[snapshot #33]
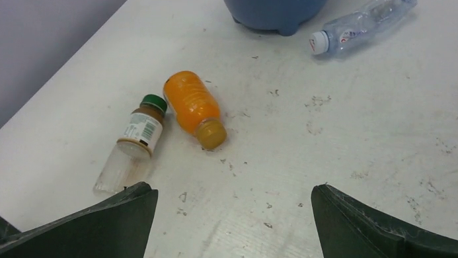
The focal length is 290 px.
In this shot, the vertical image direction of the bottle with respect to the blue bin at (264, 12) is down.
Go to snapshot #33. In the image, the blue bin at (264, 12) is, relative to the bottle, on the right.
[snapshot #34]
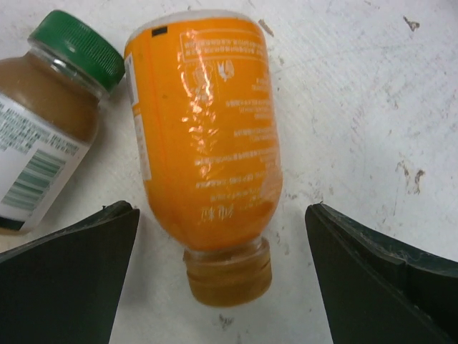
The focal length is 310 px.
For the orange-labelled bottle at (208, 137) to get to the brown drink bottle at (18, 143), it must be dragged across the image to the left.
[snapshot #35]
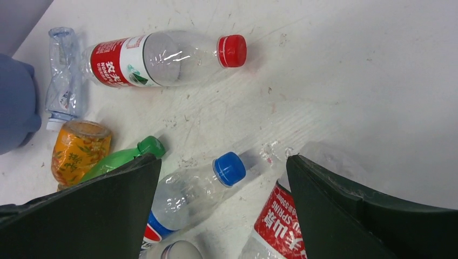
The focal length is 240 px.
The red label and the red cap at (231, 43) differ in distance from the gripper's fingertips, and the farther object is the red label.
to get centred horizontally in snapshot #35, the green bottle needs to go right.
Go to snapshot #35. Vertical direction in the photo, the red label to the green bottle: down.
